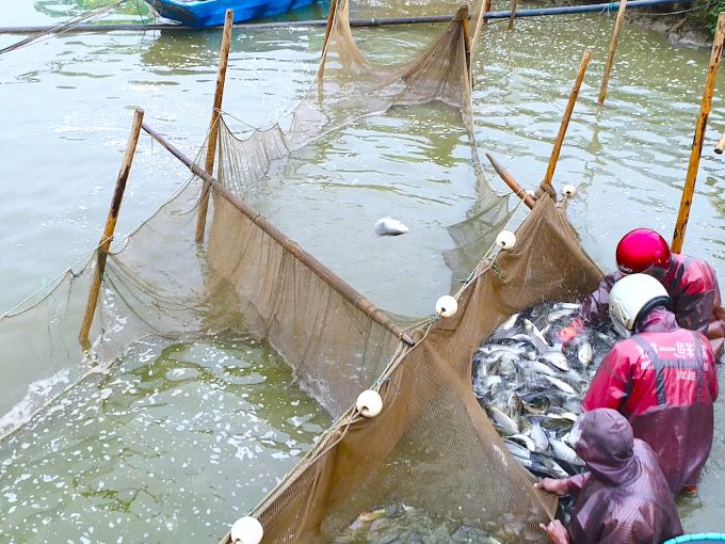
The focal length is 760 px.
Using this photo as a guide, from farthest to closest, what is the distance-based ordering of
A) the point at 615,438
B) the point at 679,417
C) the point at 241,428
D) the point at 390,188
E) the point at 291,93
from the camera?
the point at 291,93 → the point at 390,188 → the point at 241,428 → the point at 679,417 → the point at 615,438

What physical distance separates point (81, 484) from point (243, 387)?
4.61 feet

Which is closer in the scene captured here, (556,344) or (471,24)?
(556,344)

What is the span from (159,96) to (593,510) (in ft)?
30.9

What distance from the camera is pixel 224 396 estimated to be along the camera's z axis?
5.68 m

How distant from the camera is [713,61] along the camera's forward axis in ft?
20.1

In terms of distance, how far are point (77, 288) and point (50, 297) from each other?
0.23 meters

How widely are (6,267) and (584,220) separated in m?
5.83

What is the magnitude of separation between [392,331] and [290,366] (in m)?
1.61

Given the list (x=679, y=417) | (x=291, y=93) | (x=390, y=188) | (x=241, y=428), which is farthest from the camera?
(x=291, y=93)

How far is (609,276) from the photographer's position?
5.79 meters

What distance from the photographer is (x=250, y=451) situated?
5.25 metres

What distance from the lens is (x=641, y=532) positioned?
11.8 ft

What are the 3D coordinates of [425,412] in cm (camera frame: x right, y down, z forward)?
(32, 74, 410)

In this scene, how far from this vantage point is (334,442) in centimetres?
343

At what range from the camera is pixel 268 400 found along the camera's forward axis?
566 centimetres

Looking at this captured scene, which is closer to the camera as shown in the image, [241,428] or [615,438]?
[615,438]

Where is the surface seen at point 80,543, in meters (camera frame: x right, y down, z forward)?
(-1.73, 1.67, 4.50)

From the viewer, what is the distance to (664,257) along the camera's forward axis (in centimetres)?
535

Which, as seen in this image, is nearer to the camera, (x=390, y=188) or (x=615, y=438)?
(x=615, y=438)

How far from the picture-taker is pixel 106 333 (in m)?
5.69

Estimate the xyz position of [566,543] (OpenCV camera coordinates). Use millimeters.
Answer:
(989, 1338, 3925)

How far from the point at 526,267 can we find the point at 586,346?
69 cm
